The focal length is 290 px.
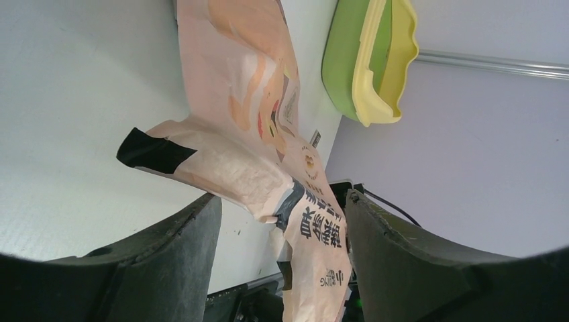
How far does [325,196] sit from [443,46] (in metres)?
0.798

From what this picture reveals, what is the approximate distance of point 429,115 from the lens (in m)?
0.852

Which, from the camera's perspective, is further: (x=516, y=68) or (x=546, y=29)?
(x=516, y=68)

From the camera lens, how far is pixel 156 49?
0.701 ft

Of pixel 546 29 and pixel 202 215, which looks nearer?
pixel 202 215

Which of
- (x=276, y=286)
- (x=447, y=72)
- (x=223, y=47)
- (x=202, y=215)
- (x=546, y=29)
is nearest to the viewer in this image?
(x=202, y=215)

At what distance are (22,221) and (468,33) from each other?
956 mm

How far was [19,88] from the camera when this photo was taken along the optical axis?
0.476ft

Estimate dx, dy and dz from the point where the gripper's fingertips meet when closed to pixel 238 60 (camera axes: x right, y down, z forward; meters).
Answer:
(-0.028, -0.081, 0.030)

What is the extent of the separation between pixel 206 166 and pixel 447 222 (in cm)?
80.4

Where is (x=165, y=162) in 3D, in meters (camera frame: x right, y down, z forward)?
(-0.054, 0.000, 0.128)

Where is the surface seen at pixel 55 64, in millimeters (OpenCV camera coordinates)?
(-126, -54, 156)

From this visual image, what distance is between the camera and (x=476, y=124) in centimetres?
80.7

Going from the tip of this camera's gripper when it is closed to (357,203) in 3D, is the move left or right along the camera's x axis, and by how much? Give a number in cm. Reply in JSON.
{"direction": "right", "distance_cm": 3.2}

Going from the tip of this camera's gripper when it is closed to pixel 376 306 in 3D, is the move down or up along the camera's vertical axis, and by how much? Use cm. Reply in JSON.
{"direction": "down", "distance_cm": 3.2}

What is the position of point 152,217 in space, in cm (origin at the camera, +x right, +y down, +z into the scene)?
(-11.8, 4.9, 25.3)

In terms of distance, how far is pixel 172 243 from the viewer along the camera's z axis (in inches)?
3.33

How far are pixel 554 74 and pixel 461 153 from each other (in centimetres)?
31.5

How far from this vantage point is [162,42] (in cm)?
21.6

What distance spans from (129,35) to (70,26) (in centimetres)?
3.7

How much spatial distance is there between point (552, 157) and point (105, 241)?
974 mm

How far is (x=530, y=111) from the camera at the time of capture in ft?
2.540

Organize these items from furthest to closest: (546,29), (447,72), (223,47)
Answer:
(447,72) → (546,29) → (223,47)

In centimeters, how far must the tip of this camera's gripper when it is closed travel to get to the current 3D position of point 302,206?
4.5

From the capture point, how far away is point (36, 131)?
0.512ft

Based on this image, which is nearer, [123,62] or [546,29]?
[123,62]

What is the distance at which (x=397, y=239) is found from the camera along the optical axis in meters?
0.084
